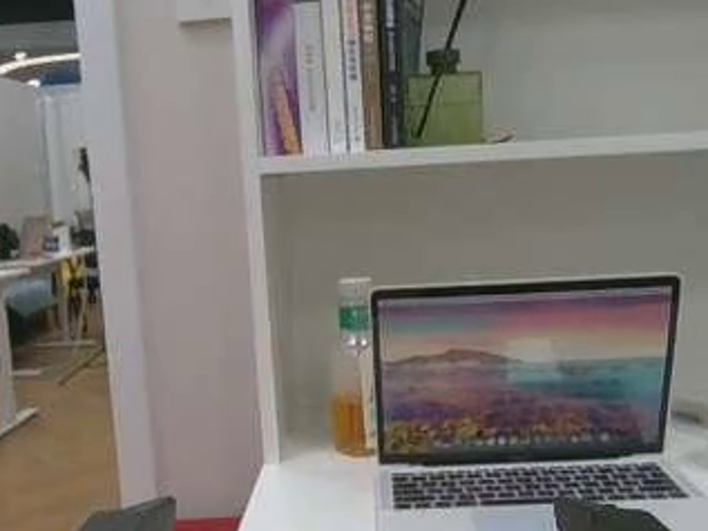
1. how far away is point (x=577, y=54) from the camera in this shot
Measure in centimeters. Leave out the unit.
116.5
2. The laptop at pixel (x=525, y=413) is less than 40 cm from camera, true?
No
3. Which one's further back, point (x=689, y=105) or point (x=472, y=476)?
point (x=689, y=105)
